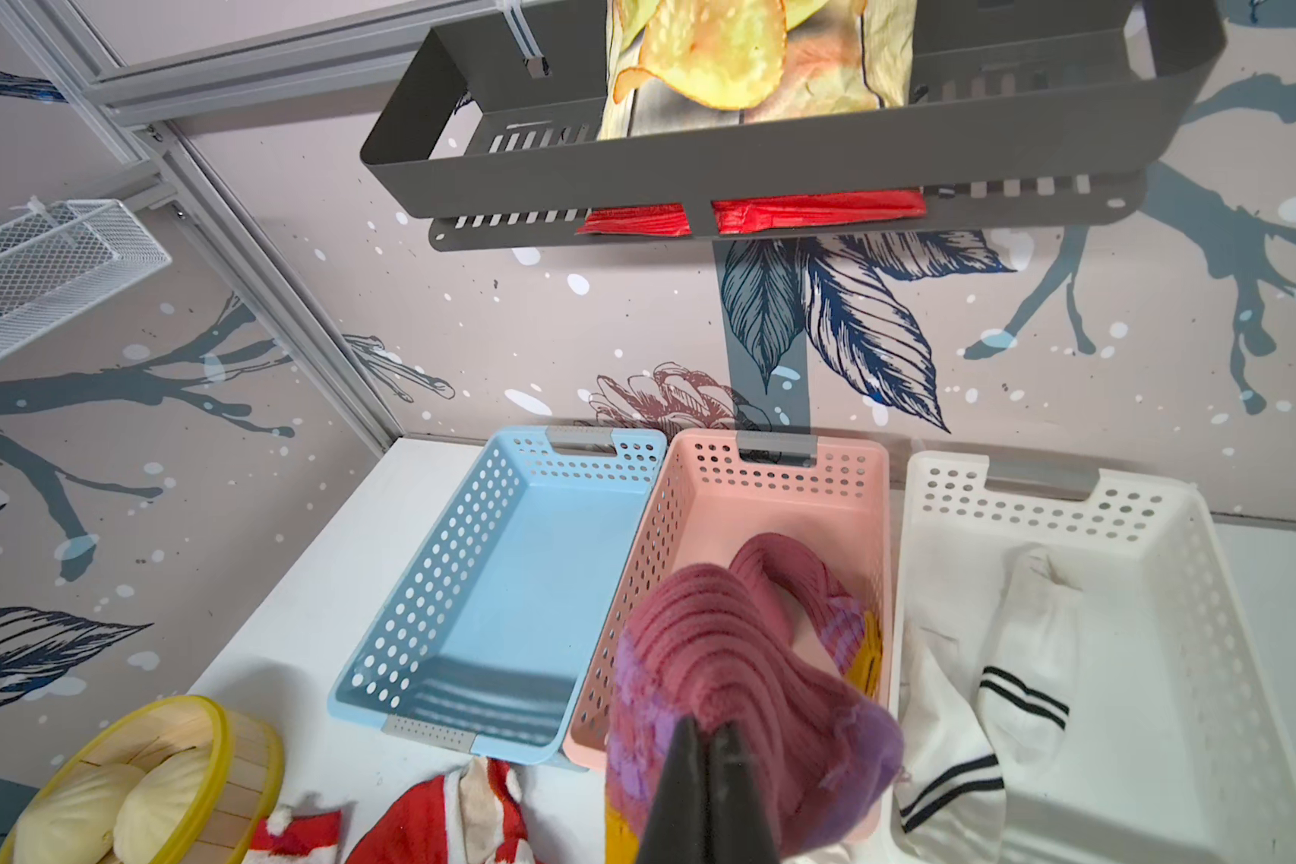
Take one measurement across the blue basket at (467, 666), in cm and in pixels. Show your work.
Actual size ≈ 29.9 cm
Edges: (437, 743), (550, 428)
Size in the image = sqrt((550 - 437)^2 + (743 - 428)^2) = 335 px
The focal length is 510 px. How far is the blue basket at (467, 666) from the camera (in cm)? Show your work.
Distance = focal length * actual size / size in the image = 510 * 29.9 / 335 = 45.5 cm
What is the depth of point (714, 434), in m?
0.521
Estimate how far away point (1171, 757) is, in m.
0.353
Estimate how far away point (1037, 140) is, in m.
0.202
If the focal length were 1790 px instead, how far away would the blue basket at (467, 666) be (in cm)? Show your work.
Distance = focal length * actual size / size in the image = 1790 * 29.9 / 335 = 159.8 cm
